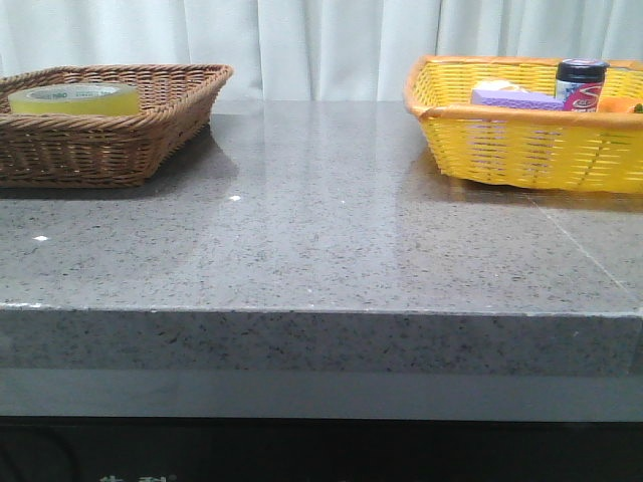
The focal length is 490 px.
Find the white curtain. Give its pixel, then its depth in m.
(274, 50), 0.798 m
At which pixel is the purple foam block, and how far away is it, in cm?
(487, 98), 38.7 cm
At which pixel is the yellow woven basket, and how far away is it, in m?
(515, 147), 0.359 m
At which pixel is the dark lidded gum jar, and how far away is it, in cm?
(578, 80), 52.2 cm
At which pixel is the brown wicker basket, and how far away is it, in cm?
(37, 150), 38.1 cm
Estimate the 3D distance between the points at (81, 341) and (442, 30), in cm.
73.0
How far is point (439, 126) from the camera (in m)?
0.357
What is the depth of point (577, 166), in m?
0.357
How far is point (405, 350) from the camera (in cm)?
25.8
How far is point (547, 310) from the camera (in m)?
0.249
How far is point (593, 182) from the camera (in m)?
0.366
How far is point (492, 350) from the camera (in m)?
0.257
